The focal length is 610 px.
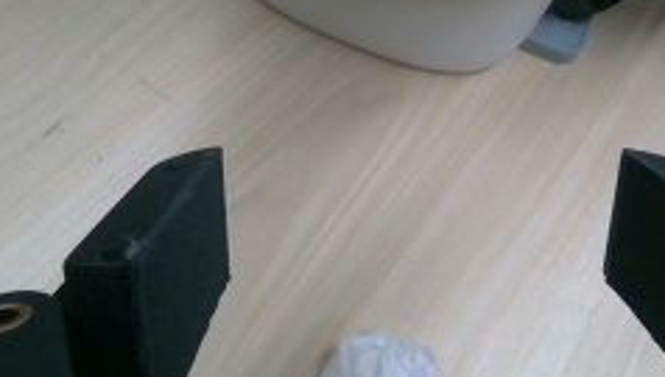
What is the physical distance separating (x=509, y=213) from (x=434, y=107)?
6.6 centimetres

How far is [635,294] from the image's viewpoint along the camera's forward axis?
0.092 meters

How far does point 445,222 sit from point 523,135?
0.068 metres

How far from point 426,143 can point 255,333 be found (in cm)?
12.0

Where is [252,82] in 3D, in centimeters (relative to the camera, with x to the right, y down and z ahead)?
(-3.9, -5.2, 29.7)

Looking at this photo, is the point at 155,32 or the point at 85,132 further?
the point at 155,32

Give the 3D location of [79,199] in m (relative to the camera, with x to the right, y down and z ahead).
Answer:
(-0.106, 0.004, 0.259)

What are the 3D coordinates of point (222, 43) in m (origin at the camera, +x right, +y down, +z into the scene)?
(-0.056, -0.074, 0.305)

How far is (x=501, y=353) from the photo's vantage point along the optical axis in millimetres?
250

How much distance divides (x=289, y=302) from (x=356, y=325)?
2.9 cm

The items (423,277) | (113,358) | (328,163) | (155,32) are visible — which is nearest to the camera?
(113,358)

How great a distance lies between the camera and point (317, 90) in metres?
0.300

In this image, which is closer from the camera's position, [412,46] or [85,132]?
[85,132]

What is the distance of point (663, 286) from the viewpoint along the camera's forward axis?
0.085 metres

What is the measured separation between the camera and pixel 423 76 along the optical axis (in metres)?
0.312

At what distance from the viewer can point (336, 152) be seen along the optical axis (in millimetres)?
285

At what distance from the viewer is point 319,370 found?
239 mm

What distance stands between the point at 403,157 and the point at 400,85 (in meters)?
0.043

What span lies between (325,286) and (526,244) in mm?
95

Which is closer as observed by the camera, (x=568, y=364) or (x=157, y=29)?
(x=568, y=364)

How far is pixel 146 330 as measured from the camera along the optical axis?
7.1cm

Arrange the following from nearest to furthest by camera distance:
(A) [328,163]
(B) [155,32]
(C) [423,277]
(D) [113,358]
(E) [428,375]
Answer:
1. (D) [113,358]
2. (E) [428,375]
3. (C) [423,277]
4. (A) [328,163]
5. (B) [155,32]

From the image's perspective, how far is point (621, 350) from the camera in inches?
10.09
